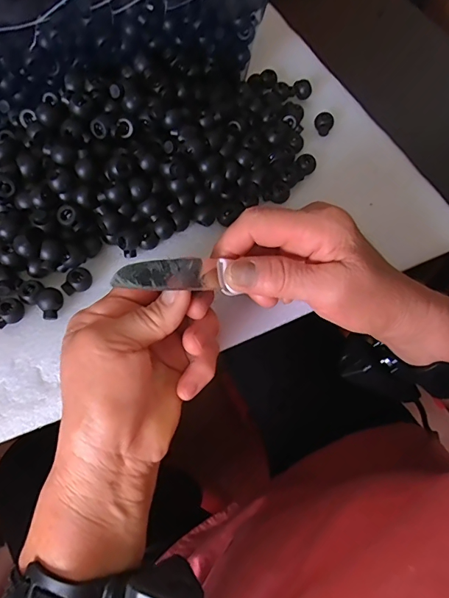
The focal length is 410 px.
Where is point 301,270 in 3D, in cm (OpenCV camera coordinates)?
(4.4, -1.6, 23.3)

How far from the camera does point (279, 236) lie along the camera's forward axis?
0.238 m

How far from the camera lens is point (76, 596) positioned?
0.641 feet

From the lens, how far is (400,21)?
0.528m

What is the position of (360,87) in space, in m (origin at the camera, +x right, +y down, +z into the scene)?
(0.213, -0.332, 0.643)

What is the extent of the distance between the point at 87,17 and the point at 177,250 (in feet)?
0.567

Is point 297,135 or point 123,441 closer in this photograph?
point 123,441

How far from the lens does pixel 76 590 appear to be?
196mm

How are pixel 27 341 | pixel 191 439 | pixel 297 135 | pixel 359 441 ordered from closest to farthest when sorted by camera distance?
pixel 27 341, pixel 297 135, pixel 359 441, pixel 191 439

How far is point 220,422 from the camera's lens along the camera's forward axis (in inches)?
29.51

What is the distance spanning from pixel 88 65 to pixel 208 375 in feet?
0.844

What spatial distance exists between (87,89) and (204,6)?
0.112m

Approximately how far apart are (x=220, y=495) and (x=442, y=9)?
82.9 cm

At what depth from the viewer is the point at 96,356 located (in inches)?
8.35

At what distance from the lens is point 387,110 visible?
0.621 meters

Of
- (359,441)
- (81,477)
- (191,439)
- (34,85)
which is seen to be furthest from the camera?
(191,439)

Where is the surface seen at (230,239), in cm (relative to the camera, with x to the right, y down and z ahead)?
(0.4, -3.5, 24.3)

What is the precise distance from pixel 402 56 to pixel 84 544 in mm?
637

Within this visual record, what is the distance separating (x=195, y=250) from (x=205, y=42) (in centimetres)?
17.8

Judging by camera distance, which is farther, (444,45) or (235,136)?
(444,45)

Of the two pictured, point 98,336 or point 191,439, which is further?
point 191,439

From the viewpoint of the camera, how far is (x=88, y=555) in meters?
0.205

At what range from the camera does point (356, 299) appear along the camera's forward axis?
226 millimetres
